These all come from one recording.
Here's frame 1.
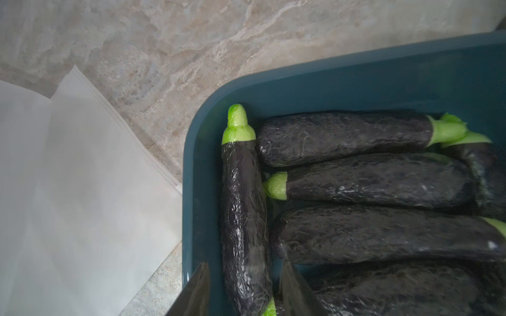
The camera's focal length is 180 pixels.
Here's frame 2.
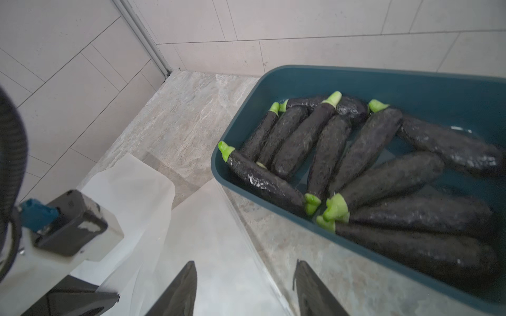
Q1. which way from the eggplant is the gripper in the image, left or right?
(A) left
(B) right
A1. (A)

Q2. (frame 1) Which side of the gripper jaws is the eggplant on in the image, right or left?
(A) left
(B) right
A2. (B)

